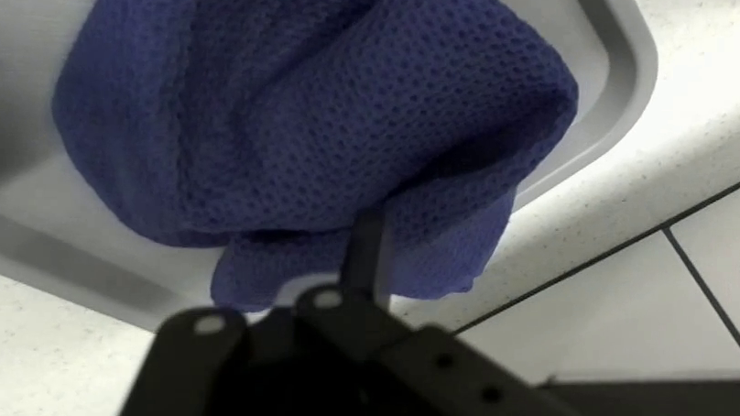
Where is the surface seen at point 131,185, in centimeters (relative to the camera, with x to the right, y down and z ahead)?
(-9.2, -0.9, 27.2)

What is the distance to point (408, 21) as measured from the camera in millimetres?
227

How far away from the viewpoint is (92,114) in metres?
0.262

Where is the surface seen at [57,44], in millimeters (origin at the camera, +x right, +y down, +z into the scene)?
(-120, -64, 269)

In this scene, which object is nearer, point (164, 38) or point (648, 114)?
point (164, 38)

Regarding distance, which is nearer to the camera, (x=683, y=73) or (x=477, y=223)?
(x=477, y=223)

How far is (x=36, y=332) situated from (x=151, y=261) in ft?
0.275

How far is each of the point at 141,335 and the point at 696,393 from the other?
0.378m

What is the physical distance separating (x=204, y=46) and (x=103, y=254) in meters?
0.155

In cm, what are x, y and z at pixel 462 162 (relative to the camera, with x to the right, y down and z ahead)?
(3.9, -1.9, 27.7)

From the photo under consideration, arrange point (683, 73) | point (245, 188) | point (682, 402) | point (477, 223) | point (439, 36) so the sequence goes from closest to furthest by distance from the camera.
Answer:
point (682, 402) < point (439, 36) < point (245, 188) < point (477, 223) < point (683, 73)

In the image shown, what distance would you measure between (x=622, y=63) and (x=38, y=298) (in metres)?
0.327

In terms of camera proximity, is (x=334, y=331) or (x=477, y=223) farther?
(x=477, y=223)

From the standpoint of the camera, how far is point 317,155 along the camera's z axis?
0.805 feet

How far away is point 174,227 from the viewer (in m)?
0.277

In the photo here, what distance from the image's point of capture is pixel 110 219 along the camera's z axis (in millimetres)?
341

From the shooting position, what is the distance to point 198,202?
250 mm

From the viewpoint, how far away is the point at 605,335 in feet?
1.427

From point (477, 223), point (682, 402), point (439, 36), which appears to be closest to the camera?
point (682, 402)

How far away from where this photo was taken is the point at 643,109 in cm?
33.8

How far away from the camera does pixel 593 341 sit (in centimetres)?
43.7

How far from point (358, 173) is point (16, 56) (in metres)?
0.140

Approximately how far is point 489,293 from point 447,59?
0.879 ft
